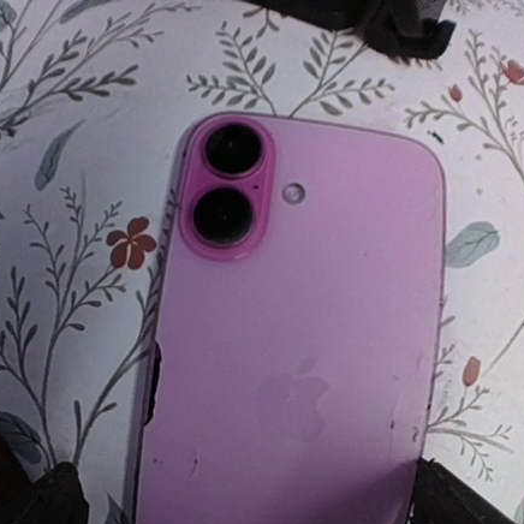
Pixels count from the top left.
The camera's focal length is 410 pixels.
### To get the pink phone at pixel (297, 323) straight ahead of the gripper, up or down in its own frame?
up

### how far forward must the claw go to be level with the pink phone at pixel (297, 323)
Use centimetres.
2.4

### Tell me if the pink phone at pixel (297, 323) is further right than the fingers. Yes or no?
Yes

